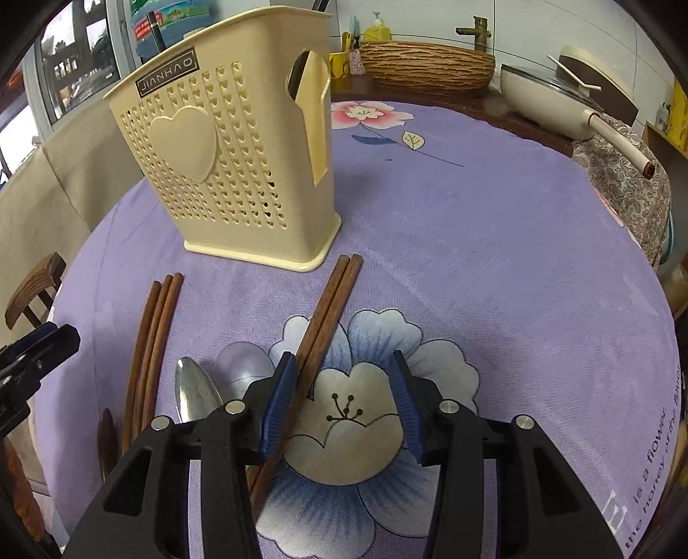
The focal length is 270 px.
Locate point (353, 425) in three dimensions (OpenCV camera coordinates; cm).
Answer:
(0.5, 6.5, 11.6)

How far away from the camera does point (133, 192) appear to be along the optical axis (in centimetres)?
30.0

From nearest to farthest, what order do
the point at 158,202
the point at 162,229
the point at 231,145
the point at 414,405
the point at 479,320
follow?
the point at 414,405, the point at 231,145, the point at 479,320, the point at 162,229, the point at 158,202

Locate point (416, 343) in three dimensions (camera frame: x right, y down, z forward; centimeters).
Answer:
(4.0, 2.9, 13.7)

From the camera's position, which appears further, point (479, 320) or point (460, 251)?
point (460, 251)

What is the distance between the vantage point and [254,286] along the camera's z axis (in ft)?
0.562

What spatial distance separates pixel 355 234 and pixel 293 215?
64mm

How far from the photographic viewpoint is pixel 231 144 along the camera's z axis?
106mm

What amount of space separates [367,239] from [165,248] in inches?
7.36

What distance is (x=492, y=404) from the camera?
110mm

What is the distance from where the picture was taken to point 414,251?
6.97 inches

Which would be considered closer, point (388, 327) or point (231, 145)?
point (231, 145)

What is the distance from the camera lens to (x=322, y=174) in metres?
0.153

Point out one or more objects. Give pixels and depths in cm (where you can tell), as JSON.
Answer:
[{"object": "cream utensil holder", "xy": [231, 167], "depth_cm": 11.9}, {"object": "cream pan", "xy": [555, 98]}, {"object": "woven basin", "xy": [425, 65]}]

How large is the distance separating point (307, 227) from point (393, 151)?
0.621ft

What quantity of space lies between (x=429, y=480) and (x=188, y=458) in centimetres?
10.1

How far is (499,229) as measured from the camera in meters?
0.182

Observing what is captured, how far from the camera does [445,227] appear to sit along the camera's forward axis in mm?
189
